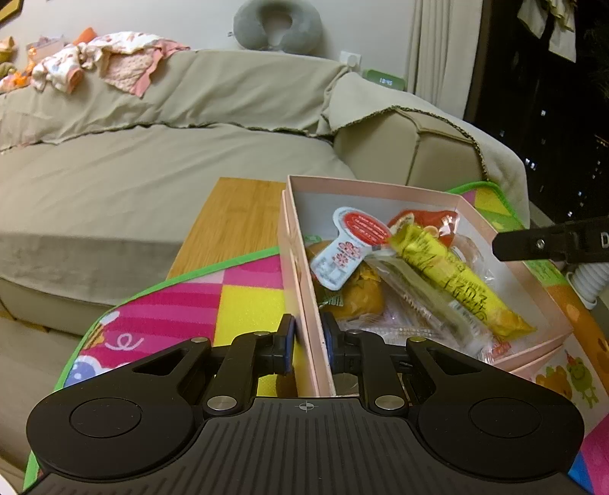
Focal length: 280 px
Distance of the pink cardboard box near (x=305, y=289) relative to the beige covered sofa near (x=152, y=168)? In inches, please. ~21.0 in
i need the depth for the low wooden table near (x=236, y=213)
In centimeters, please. Approximately 29.7 cm.
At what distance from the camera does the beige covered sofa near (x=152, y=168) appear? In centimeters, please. The depth is 49.7 cm.
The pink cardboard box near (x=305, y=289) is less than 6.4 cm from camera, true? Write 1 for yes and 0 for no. 0
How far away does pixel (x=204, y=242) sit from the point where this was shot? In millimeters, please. Roughly 250 mm from the viewpoint.
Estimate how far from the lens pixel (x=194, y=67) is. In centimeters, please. Estimated at 70.9 cm.
